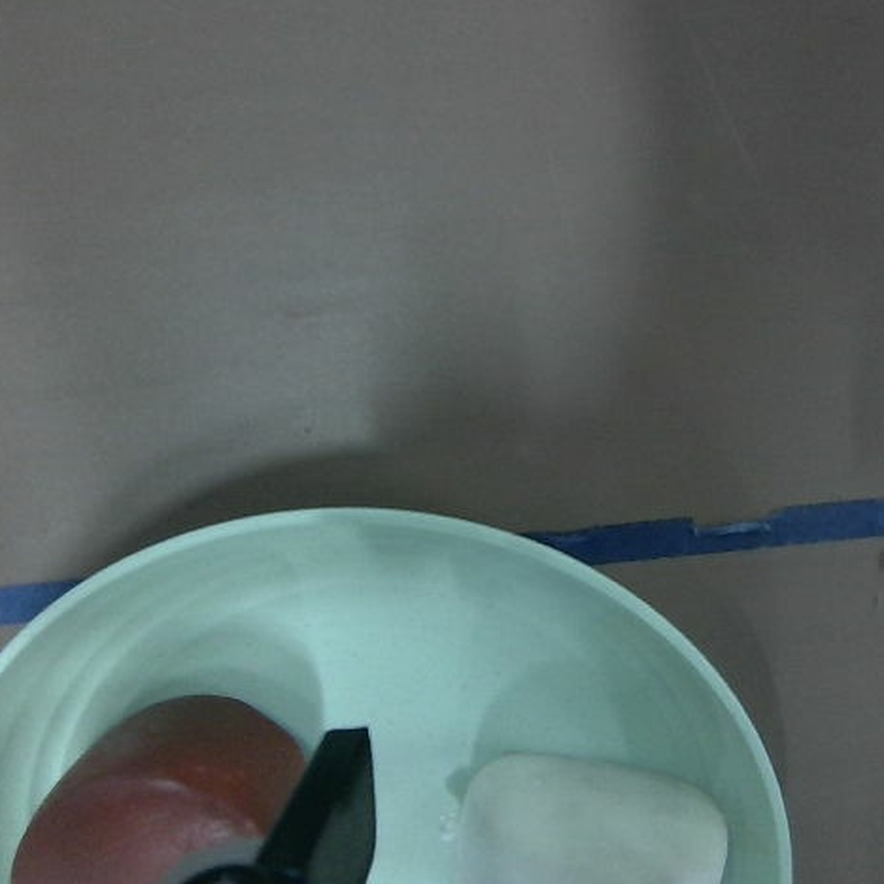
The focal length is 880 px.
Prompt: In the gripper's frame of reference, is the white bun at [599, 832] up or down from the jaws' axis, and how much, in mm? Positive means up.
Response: -35

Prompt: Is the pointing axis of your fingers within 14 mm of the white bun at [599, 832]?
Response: No.

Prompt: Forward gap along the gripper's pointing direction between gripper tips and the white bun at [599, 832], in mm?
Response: 31

